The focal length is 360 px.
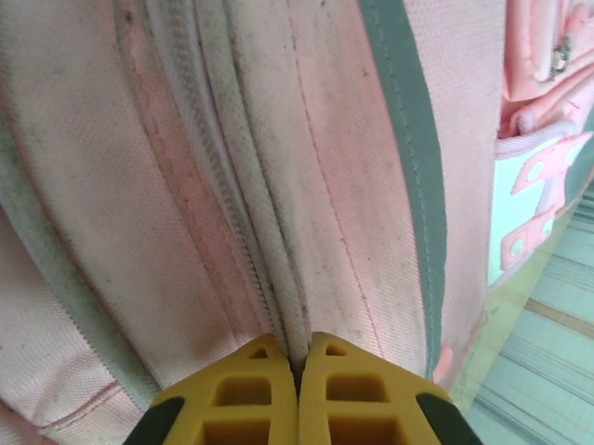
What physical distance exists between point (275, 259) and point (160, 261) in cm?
2.5

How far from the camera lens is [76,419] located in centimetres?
8.2

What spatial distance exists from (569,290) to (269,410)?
0.857 metres

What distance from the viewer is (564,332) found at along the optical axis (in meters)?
0.689

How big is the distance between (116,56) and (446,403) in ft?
0.270

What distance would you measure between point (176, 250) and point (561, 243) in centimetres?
89.5

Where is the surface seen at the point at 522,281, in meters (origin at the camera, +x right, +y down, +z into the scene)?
(0.395, 0.102, 0.632)

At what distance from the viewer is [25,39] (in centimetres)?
5.6

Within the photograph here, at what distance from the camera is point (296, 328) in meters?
0.082

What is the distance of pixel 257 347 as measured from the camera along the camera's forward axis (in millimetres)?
82

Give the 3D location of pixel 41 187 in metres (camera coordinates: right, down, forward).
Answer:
(-0.045, -0.006, 0.063)

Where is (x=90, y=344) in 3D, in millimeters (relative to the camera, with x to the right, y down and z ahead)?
(-43, 25, 75)

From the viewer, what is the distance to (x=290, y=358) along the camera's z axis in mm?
78

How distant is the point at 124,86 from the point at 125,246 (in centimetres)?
3.1

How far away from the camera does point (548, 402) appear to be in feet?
2.148

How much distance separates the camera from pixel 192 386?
2.67 inches

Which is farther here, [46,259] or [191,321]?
[191,321]

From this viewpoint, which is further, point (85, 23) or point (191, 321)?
point (191, 321)

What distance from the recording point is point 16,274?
2.56 inches

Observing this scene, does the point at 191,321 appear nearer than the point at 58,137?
No
